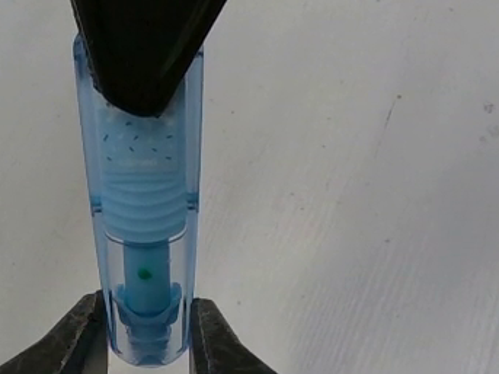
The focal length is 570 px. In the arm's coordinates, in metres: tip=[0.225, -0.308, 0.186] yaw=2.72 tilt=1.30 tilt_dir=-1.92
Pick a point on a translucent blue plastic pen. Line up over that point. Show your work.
Translucent blue plastic pen: pixel (141, 160)
Going straight down, the gripper lands at: (150, 311)
Gap right in the picture ≈ 0.009 m
Gap up in the picture ≈ 0.022 m
Picture right, in the arm's axes = (cos(yaw), sin(yaw)) = (cos(2.72), sin(2.72)) = (-0.912, 0.409)
Picture up, in the arm's axes = (-sin(yaw), cos(yaw)) = (-0.409, -0.912)
Move = gap right × picture right + gap up × picture up = 0.009 × (-0.912, 0.409) + 0.022 × (-0.409, -0.912) = (-0.017, -0.016) m
Goal = tip + move = (0.225, -0.308) + (-0.017, -0.016) = (0.208, -0.324) m
Length of the move = √((-0.017)² + (-0.016)²) = 0.023 m
Lined up before moving (within 0.02 m)? 0.023 ≥ 0.02, so no
